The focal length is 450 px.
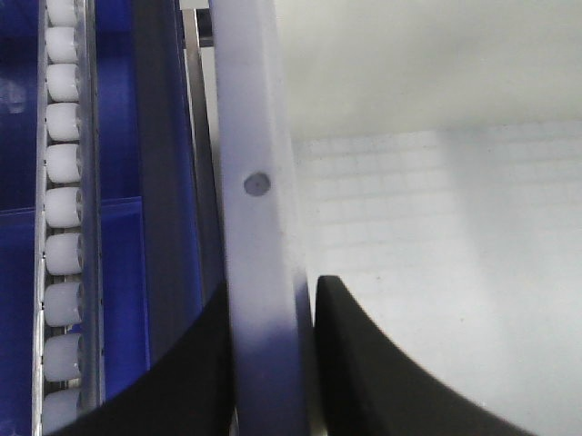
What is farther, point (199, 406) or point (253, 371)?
point (253, 371)

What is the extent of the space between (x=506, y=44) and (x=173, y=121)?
0.767 ft

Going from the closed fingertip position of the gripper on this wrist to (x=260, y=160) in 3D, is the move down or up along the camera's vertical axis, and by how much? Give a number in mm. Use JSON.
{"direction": "up", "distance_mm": 38}

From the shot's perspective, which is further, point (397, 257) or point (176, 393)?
point (397, 257)

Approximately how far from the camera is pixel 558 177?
34.9 cm

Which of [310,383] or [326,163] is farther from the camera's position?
[326,163]

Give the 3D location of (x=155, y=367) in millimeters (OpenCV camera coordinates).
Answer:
(-22, 30, 79)

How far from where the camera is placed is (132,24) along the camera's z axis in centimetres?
38.2

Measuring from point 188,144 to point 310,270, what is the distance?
13.3 cm

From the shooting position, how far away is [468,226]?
33.1cm

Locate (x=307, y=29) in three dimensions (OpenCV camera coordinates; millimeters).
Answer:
(14, -86, 231)

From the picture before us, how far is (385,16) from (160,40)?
0.713 ft

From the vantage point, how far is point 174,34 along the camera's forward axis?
1.259ft

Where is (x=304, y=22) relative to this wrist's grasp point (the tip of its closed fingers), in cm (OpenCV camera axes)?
(1.1, -11.7, 10.6)

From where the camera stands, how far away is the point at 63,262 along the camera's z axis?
0.33 metres

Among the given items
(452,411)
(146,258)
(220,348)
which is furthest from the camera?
(146,258)

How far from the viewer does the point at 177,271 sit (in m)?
0.30

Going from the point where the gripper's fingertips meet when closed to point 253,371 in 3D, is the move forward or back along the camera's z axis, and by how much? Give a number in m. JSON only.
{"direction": "back", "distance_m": 0.030}

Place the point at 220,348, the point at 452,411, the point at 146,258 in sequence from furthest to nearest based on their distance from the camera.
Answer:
the point at 146,258 → the point at 220,348 → the point at 452,411

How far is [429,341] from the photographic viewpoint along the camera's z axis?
0.30m

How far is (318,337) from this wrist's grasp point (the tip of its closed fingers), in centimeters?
1.9

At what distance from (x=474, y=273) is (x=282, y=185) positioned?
0.866ft

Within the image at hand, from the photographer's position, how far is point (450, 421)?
0.202 ft

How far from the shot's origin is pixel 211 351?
0.08 m

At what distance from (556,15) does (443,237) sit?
15.4cm

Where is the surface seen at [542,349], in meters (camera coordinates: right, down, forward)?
(0.175, 0.102, 0.304)

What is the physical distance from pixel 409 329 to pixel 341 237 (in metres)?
0.08
